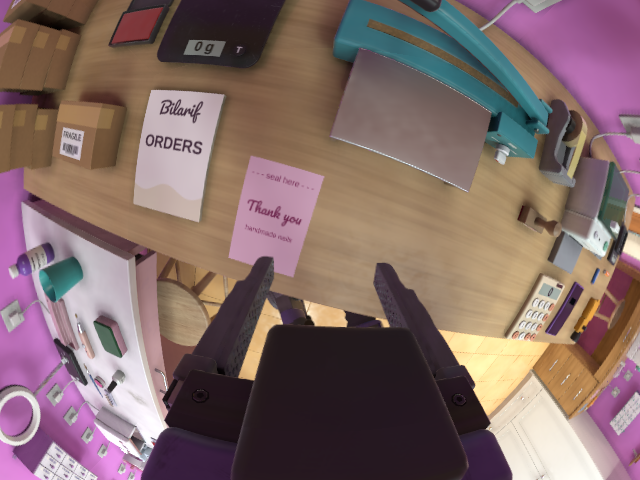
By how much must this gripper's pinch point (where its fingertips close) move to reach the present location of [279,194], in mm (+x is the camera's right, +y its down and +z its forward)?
(-56, -81, 147)

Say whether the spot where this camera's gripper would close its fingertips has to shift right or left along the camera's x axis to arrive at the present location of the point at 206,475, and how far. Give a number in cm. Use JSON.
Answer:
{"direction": "left", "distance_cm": 2.5}

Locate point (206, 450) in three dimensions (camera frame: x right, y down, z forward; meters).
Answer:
(-0.023, 0.043, 0.033)

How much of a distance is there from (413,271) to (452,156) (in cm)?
18.0

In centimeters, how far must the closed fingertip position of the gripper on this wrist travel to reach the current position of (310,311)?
113.9

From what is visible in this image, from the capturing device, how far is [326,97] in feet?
0.898

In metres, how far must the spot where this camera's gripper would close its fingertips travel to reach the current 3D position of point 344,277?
0.190

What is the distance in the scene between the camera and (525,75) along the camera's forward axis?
0.241 metres

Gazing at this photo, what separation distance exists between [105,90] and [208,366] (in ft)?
1.592

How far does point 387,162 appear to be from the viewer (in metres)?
0.300

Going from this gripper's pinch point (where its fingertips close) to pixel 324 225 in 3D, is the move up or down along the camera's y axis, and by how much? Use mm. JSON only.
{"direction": "up", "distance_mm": 41}

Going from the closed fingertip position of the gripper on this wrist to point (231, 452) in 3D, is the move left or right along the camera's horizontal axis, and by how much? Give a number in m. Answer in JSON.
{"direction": "left", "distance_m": 0.021}

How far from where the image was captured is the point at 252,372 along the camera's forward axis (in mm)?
1416

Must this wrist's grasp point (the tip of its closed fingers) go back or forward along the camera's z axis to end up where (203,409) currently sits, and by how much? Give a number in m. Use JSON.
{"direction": "back", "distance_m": 0.123}

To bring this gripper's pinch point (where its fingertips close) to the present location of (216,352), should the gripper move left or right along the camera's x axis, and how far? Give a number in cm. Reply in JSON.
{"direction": "left", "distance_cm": 4.0}

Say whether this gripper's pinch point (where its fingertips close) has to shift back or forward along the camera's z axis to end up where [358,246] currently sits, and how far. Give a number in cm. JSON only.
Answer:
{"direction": "forward", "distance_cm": 16.9}

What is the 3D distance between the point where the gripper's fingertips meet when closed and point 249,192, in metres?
0.194

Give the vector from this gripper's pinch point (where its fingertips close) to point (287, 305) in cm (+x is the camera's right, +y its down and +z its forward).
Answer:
(-9.9, 17.2, 53.2)

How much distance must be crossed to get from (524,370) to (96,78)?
3143 millimetres

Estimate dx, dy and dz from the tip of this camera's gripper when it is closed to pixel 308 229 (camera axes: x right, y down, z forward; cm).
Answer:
(-1.9, -3.5, 16.2)
